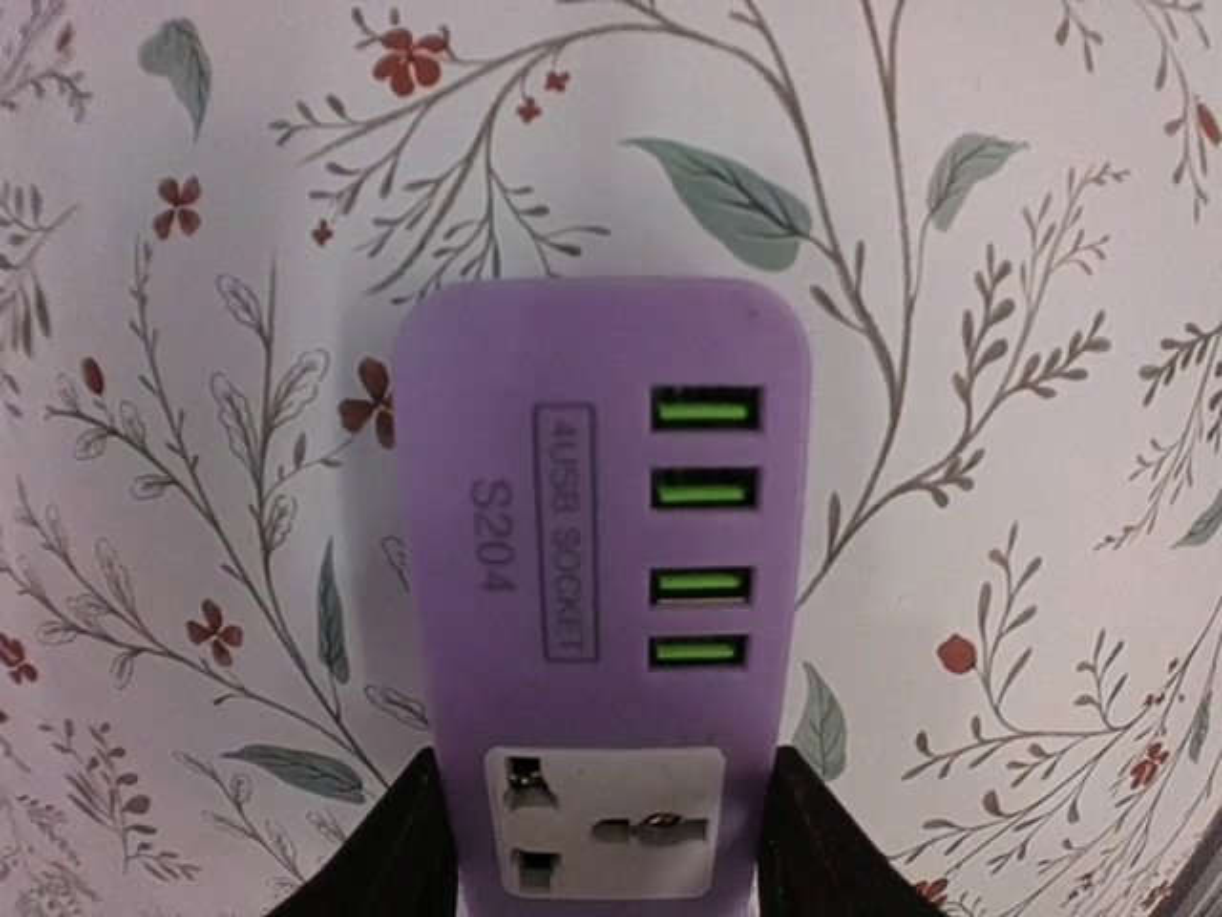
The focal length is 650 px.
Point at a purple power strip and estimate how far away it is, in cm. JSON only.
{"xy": [531, 449], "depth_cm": 7.3}
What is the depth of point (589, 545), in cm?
7.6
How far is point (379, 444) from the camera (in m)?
0.105
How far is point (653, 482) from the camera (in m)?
0.074
